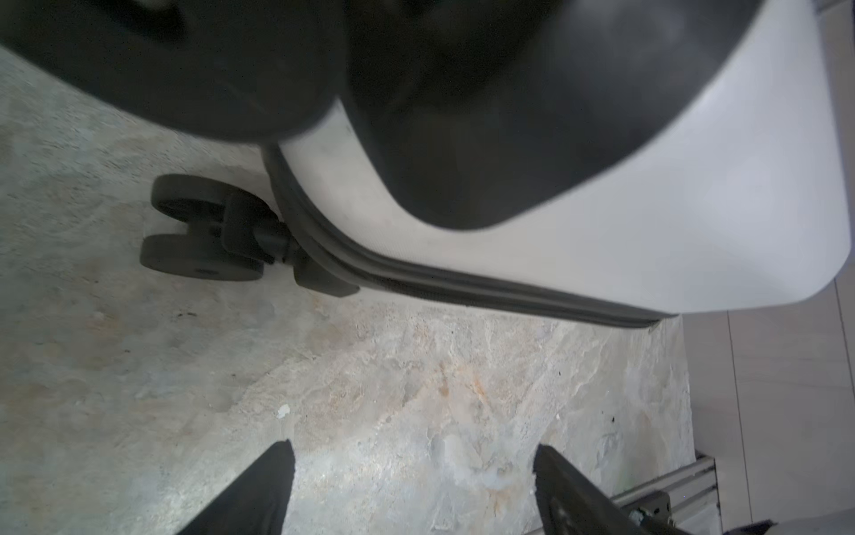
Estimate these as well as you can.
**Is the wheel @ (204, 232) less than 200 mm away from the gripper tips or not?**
yes

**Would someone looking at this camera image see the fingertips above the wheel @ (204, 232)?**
no

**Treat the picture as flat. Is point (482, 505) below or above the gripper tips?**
below

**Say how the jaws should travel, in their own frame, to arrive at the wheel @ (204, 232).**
left by 107 mm; up by 40 mm; forward by 91 mm

